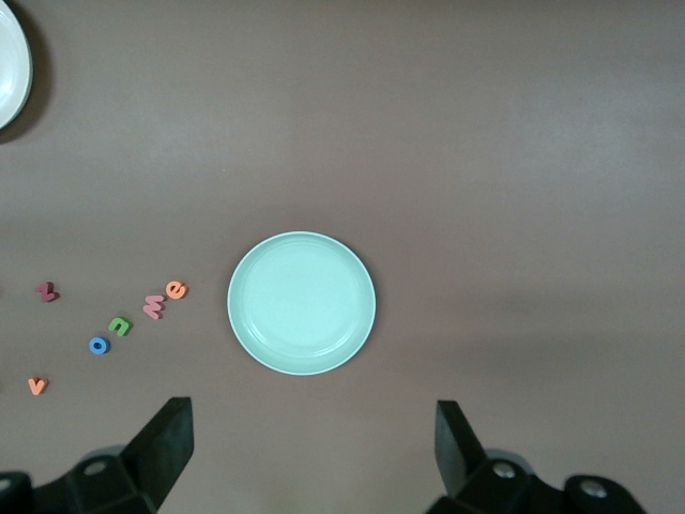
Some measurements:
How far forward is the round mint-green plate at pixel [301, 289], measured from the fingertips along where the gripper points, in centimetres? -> About 41 centimetres
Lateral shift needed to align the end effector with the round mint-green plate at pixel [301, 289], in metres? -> Left 0.05 metres
